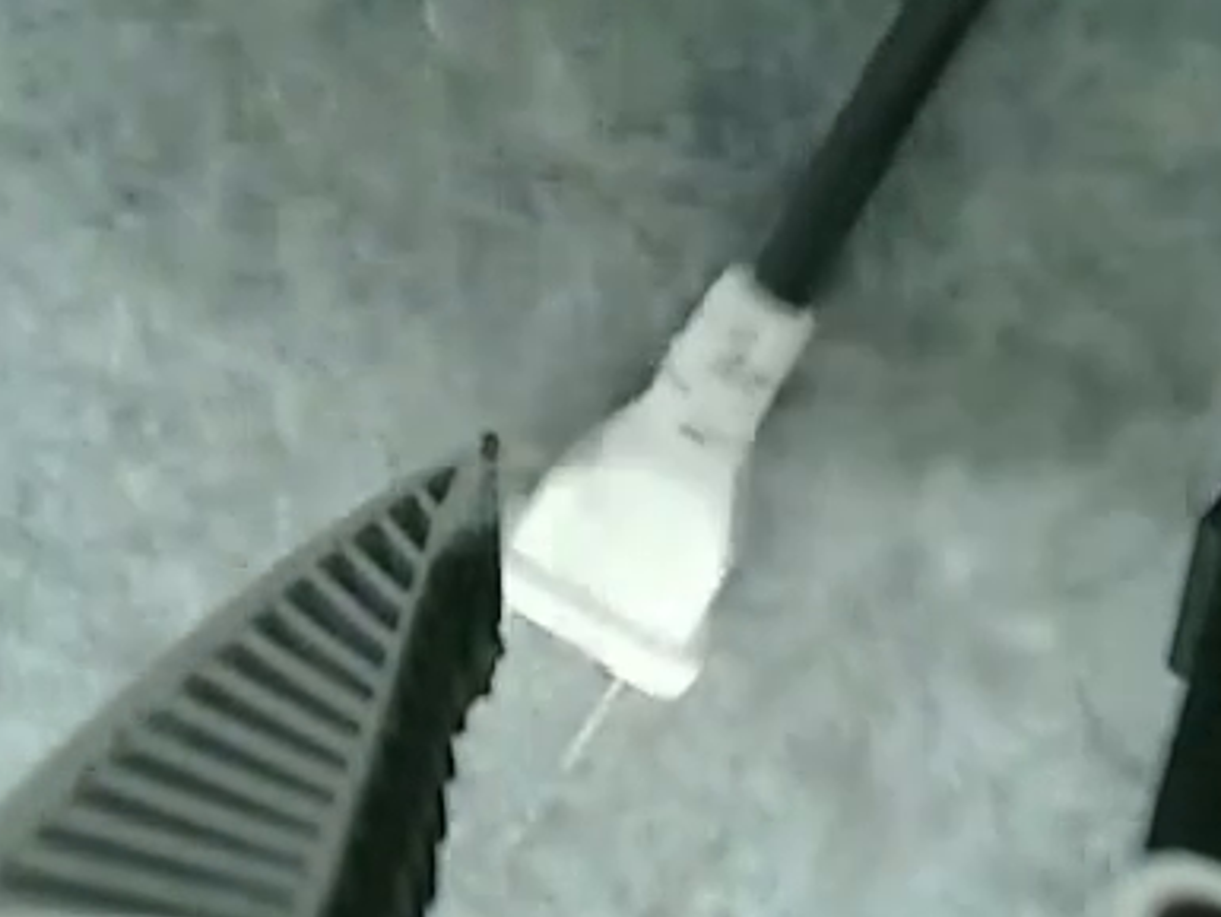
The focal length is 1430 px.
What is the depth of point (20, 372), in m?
0.166
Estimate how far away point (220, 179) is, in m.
0.149
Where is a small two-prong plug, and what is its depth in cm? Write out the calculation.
Position in the image: (629, 531)
Edges: (584, 652), (699, 306)
Size in pixels = √((699 - 584)² + (652 - 306)²) = 365 px
Physical size ≈ 3.5 cm
Depth = focal length × physical size / size in pixels = 1430 × 3.5 / 365 = 13.7 cm
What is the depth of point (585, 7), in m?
0.131
